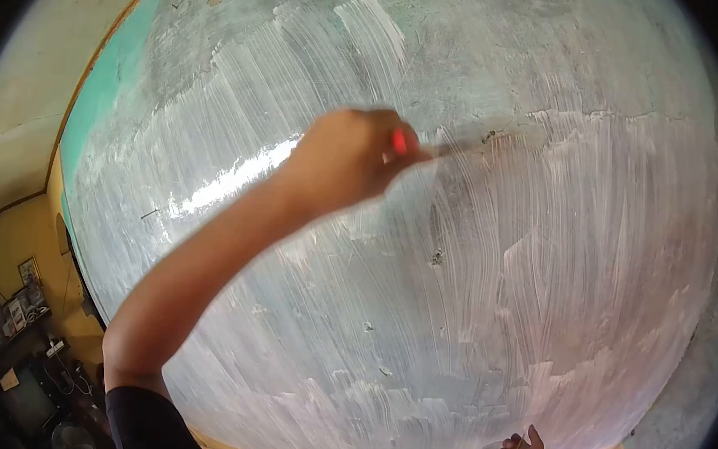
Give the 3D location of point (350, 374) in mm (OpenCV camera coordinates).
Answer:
(-19, 332, 513)

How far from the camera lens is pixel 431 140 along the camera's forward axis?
1.124 ft

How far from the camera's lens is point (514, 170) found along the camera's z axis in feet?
1.063

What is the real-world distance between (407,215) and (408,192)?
35 mm

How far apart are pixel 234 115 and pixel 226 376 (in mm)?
752

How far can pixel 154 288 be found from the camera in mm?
162

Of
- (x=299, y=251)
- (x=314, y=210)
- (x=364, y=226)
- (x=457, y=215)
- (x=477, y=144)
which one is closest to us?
(x=314, y=210)

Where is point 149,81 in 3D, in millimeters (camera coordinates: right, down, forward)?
(-517, -373, 417)

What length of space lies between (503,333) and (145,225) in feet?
2.944

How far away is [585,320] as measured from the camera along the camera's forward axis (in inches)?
13.75

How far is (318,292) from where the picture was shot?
46.7 centimetres

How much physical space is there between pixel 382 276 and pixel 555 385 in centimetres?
53.9

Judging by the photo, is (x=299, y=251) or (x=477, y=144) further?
(x=299, y=251)

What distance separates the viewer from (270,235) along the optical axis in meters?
0.191

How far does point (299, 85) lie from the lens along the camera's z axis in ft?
1.179

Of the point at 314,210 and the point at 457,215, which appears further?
the point at 457,215

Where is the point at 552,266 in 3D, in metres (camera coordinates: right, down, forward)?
(0.325, 0.063, 0.343)

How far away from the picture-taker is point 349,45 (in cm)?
32.2

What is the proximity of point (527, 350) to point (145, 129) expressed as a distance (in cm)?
101.0

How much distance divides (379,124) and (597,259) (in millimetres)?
452

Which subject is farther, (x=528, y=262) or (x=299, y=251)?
(x=299, y=251)

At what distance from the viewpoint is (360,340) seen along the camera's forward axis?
0.478 meters

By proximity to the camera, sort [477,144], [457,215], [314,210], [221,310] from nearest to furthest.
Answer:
[314,210] < [477,144] < [457,215] < [221,310]
